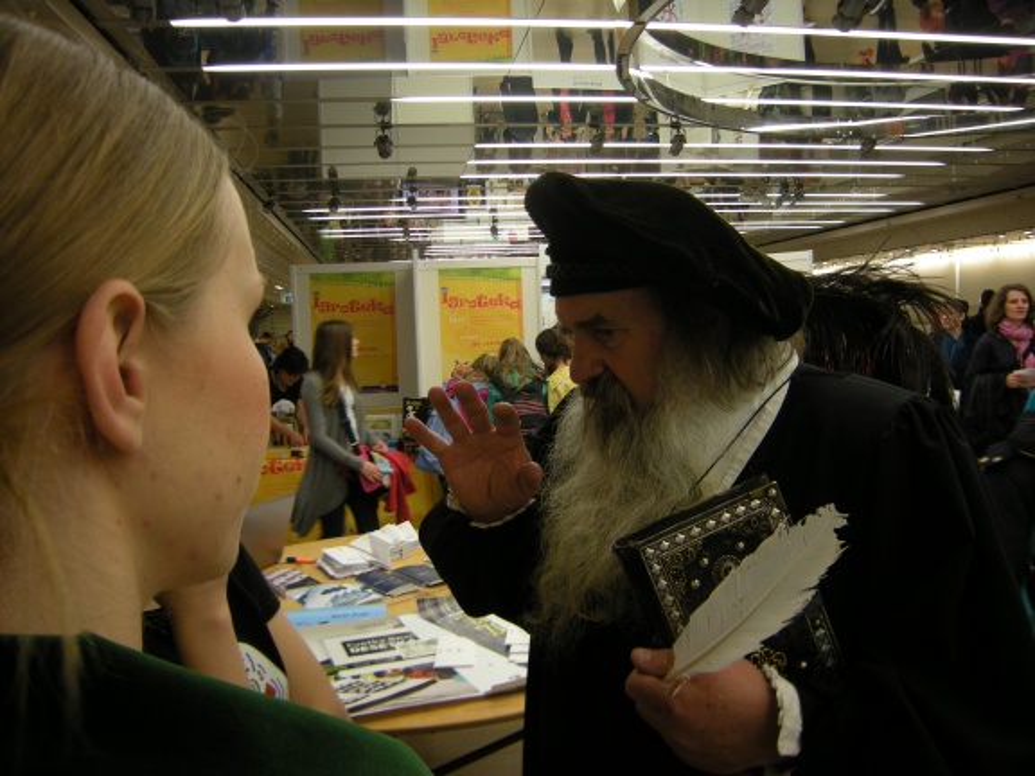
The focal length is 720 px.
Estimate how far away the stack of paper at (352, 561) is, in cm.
286.6
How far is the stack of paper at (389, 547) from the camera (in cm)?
295.5
